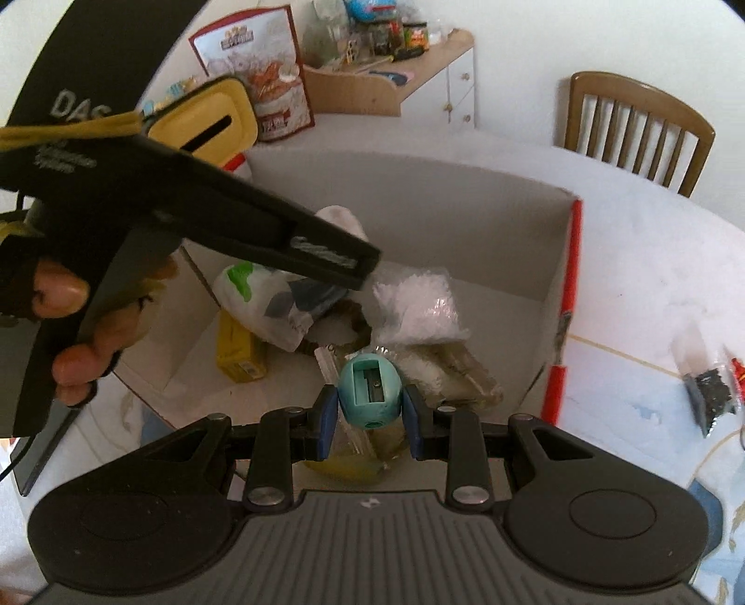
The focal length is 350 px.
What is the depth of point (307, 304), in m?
0.262
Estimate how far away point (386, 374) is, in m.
0.131
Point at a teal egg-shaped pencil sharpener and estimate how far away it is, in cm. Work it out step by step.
Position in the image: (368, 381)
Edges: (369, 353), (369, 428)
Apparent span = 428 − 353 = 75 px
Physical span ≈ 2.9 cm
Distance from the camera = focal length × physical span / apparent span = 350 × 2.9 / 75 = 13.5 cm
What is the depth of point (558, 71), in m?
0.726
